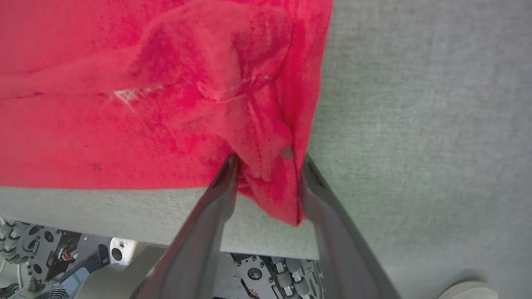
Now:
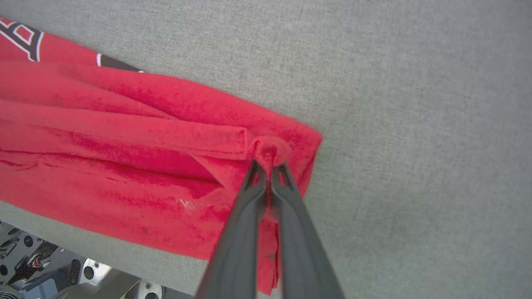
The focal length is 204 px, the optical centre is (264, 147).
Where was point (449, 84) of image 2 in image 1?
out of view
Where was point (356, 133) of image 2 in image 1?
out of view
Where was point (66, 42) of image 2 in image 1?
out of view
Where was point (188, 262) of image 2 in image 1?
[177, 201]
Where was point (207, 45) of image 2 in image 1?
out of view
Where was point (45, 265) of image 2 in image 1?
[75, 257]
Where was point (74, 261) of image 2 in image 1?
[100, 246]
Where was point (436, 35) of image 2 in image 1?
out of view
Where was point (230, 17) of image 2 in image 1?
out of view
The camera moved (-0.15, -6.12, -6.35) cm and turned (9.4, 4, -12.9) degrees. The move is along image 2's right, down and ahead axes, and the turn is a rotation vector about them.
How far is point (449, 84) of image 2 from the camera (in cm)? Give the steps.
Match in image 1: out of view, so can't triangulate
Depth by eye ≈ 14.7 cm
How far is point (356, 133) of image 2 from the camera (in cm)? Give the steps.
Match in image 1: out of view, so can't triangulate
Depth by eye ≈ 15.0 cm
